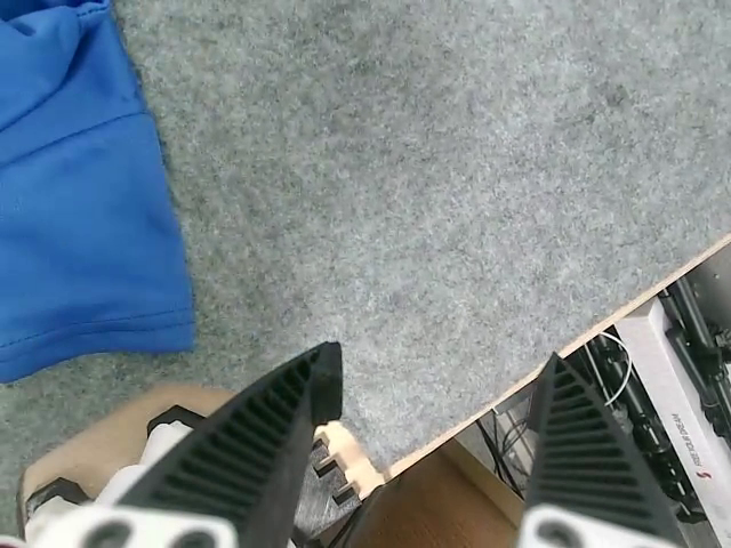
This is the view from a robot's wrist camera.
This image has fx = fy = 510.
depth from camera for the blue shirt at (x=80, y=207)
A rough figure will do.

about 20 cm

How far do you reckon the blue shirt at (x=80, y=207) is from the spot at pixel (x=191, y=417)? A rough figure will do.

about 10 cm

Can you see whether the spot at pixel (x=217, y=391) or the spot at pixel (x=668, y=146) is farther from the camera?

the spot at pixel (x=668, y=146)

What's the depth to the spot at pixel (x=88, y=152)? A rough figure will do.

about 20 cm

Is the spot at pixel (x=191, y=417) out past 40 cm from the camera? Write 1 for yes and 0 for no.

0

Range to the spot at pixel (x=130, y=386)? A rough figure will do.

about 22 cm

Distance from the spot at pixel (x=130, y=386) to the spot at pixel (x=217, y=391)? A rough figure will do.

about 4 cm

